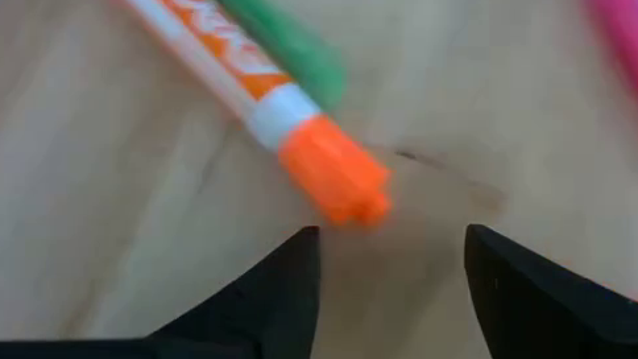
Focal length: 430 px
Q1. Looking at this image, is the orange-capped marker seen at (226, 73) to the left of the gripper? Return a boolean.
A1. True

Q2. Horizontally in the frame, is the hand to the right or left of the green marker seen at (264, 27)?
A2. Right

